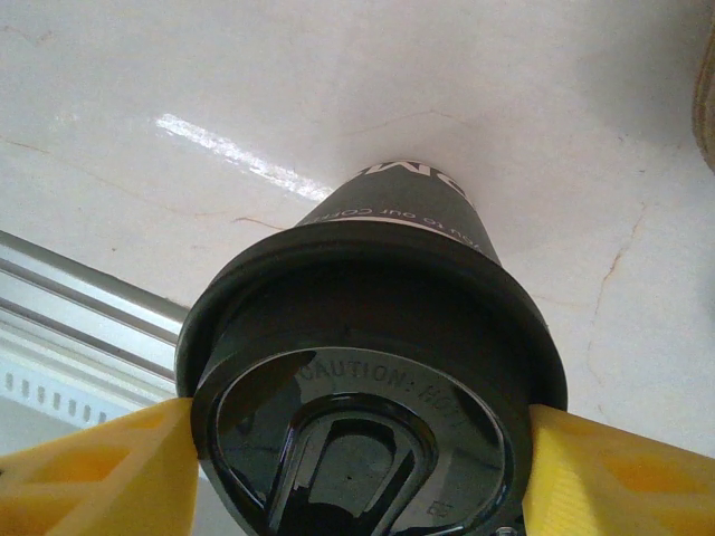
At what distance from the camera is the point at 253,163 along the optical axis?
0.635ft

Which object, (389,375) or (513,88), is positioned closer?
(389,375)

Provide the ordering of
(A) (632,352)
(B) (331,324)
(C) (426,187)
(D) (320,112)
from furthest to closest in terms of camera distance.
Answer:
(A) (632,352) → (D) (320,112) → (C) (426,187) → (B) (331,324)

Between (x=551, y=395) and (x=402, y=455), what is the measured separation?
3.5cm

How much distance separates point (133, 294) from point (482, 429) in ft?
0.71

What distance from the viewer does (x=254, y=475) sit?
9.4 cm

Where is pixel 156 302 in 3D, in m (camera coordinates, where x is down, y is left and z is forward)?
(0.019, 0.109, 0.240)

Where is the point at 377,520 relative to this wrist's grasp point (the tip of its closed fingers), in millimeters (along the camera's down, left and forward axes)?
(21, -3, 0)

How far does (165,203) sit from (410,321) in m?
0.17

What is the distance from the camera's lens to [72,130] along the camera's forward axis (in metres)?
0.20

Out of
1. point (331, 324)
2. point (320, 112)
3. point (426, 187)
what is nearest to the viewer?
point (331, 324)

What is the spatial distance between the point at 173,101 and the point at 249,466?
15.6cm

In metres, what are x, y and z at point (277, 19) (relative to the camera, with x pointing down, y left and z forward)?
(-0.094, 0.029, 0.164)

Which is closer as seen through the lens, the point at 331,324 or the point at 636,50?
the point at 331,324

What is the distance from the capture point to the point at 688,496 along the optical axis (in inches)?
2.37

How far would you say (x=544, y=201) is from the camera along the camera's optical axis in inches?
7.20

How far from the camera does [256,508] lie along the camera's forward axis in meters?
0.10

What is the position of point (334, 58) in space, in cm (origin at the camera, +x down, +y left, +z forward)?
(-8.1, 0.8, 16.8)

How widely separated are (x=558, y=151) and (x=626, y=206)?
0.124 feet

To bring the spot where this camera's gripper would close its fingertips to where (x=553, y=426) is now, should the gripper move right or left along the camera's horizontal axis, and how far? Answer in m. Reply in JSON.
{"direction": "right", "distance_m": 0.035}

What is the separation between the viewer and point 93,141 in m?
0.20

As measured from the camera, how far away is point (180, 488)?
3.20 inches

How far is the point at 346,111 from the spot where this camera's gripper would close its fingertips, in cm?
12.8

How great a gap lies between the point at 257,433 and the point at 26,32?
19.7 centimetres

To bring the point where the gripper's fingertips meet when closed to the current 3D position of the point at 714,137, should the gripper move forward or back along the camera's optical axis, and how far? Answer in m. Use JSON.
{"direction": "forward", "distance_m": 0.022}

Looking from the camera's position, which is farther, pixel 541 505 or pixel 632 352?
pixel 632 352

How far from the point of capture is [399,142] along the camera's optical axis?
0.18 metres
